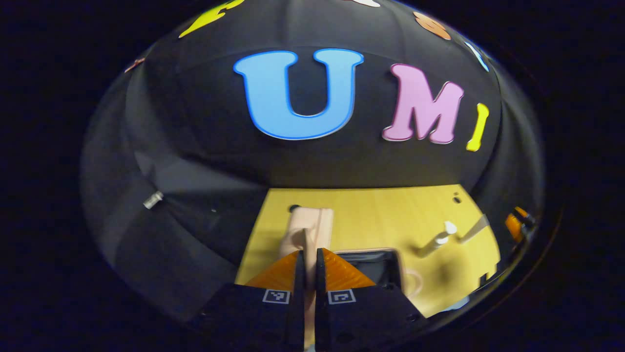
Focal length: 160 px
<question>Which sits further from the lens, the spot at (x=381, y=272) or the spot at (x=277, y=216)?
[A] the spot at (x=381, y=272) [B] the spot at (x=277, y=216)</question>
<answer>[B]</answer>
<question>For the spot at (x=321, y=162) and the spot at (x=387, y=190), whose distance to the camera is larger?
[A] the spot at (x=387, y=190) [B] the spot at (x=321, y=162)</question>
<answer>[A]</answer>
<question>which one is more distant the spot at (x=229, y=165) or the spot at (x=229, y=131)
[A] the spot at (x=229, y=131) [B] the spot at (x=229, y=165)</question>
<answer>[B]</answer>
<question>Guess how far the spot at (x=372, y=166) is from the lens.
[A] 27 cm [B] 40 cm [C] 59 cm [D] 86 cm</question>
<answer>[C]</answer>
